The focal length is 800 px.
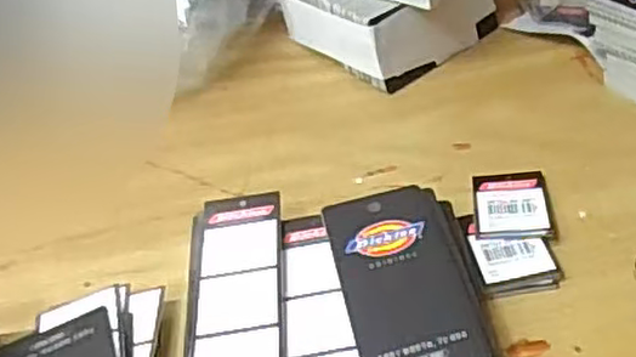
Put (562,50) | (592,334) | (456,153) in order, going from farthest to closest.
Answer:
(562,50) > (456,153) > (592,334)

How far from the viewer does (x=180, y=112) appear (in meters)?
0.515

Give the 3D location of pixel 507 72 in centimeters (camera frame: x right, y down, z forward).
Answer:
(12.2, -6.8, 50.2)

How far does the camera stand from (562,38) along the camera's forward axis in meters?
0.525

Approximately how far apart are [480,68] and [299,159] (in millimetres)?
137

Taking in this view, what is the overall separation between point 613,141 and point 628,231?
0.235 ft

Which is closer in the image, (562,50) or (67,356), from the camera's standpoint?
(67,356)

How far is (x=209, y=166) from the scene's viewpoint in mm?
470

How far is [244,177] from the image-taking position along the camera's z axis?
460mm

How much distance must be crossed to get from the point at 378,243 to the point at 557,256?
0.089 m

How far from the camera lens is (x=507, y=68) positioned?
0.506 meters

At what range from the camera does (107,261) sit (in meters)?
0.431

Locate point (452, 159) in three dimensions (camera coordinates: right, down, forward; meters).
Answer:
(0.076, -0.010, 0.446)

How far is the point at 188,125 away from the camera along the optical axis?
0.502 m

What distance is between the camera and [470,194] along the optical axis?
16.40 inches

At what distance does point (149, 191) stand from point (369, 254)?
15.7cm

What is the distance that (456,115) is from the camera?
475 mm

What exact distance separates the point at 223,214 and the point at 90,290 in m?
0.075

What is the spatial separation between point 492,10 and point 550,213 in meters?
0.198

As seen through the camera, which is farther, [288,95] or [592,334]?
[288,95]

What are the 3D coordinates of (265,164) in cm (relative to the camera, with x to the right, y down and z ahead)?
(-3.0, -0.8, 46.9)

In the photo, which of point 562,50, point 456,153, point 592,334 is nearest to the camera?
point 592,334

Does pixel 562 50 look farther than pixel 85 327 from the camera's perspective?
Yes
